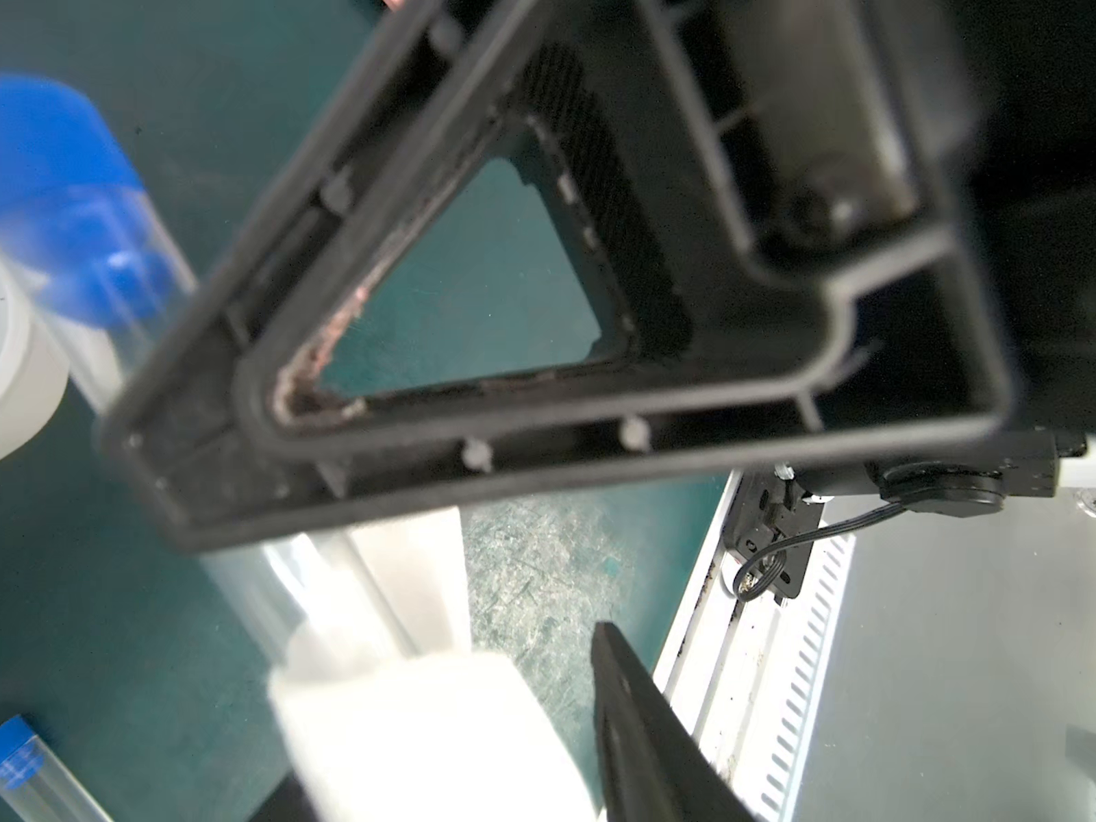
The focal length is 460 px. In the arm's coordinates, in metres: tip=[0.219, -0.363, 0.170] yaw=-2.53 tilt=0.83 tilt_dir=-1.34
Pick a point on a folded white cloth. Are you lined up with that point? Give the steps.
Folded white cloth: at (419, 725)
Where the gripper would land if it went straight down: (384, 588)
Offset right in the picture ≈ -0.025 m, after correcting for the viewing angle (in raw pixels, the point is right of the landing spot)
Offset up in the picture ≈ 0.003 m
Picture right, in the arm's axes = (cos(yaw), sin(yaw)) = (cos(-2.53), sin(-2.53)) = (-0.819, -0.574)
Picture up, in the arm's axes = (-sin(yaw), cos(yaw)) = (0.574, -0.819)
Move = offset right · picture right + offset up · picture up = -0.025 · (-0.819, -0.574) + 0.003 · (0.574, -0.819) = (0.022, 0.012) m
Target = tip + move = (0.219, -0.363) + (0.022, 0.012) = (0.241, -0.351) m
Distance to move = √(0.022² + 0.012²) = 0.025 m
Lined up (within 0.02 m)? 0.025 ≥ 0.02, so no
